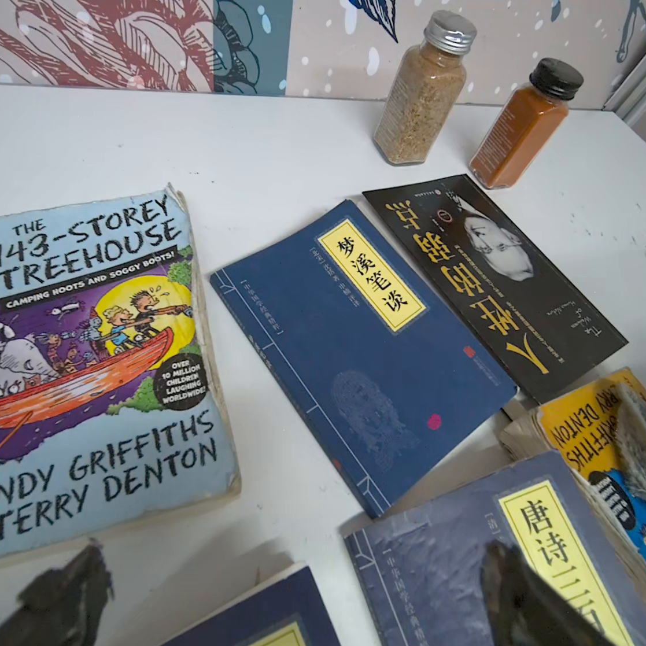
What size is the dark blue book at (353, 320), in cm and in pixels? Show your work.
Physical size ≈ 18.8 cm
Endpoints: (294, 234), (445, 454)
Apparent size = √((445 - 294)² + (454 - 234)²) = 267 px
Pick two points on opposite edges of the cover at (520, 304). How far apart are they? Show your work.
Physical size ≈ 21.8 cm
Endpoints: (411, 184), (583, 374)
Apparent size = √((583 - 411)² + (374 - 184)²) = 256 px
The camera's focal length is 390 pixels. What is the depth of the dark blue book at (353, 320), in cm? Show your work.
Distance = focal length · physical size / apparent size = 390 · 18.8 / 267 = 27.5 cm
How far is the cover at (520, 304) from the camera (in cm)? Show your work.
Distance = focal length · physical size / apparent size = 390 · 21.8 / 256 = 33.2 cm
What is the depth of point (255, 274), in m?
0.290
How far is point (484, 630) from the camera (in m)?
0.189
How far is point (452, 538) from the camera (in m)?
0.205
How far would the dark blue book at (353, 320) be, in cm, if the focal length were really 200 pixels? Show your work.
Distance = focal length · physical size / apparent size = 200 · 18.8 / 267 = 14.1 cm
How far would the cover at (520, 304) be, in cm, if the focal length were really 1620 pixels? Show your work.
Distance = focal length · physical size / apparent size = 1620 · 21.8 / 256 = 138.0 cm
